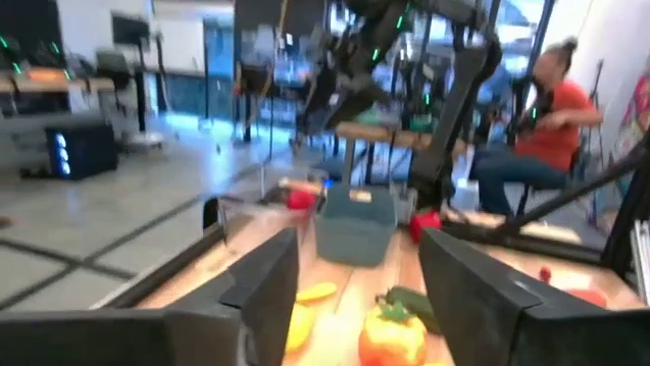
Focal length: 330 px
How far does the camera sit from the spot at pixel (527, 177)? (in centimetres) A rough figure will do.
Around 208 centimetres.
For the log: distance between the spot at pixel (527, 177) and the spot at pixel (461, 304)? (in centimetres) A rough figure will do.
approx 236 centimetres
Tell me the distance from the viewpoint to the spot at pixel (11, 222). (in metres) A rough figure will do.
Somewhere near 2.22 metres.
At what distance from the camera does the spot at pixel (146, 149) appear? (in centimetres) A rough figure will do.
The camera is 391 centimetres from the spot at pixel (146, 149).
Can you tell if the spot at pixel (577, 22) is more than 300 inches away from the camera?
no
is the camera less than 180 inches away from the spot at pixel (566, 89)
yes
